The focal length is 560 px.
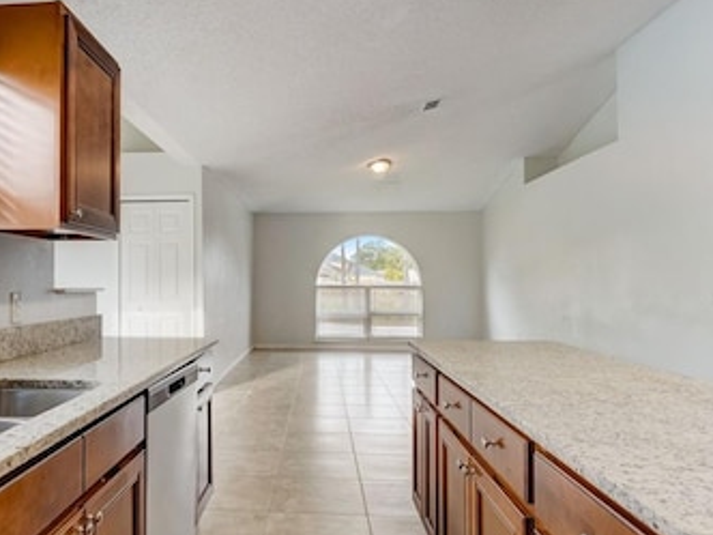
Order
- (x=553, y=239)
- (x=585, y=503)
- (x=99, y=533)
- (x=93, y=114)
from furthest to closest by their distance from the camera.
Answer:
(x=553, y=239)
(x=93, y=114)
(x=99, y=533)
(x=585, y=503)

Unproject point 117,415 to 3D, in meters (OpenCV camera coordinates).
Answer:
(-0.66, 0.40, 1.44)

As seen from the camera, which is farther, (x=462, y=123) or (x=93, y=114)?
(x=462, y=123)

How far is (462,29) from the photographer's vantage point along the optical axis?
11.9 feet

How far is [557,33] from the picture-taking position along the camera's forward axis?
406cm

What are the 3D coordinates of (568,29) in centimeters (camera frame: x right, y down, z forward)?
(136, -159, 403)

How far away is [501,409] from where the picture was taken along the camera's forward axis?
1.44 m

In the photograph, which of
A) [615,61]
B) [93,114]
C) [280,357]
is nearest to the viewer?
[93,114]

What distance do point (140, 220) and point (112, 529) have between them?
14.6 feet

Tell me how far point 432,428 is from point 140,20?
2.34 metres

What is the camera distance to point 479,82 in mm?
4687

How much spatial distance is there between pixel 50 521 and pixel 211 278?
4865mm

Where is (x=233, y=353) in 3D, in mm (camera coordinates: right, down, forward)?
(-1643, 1111, 7076)

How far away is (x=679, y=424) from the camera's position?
4.20 ft

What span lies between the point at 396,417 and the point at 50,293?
10.8ft

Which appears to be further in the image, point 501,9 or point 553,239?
point 553,239

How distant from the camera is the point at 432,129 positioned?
581 cm

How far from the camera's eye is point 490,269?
8679mm

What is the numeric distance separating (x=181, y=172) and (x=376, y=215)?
4.48 metres

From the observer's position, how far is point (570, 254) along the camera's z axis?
18.6 ft

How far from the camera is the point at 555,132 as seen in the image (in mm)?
6494

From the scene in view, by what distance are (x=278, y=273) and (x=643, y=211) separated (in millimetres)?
5889
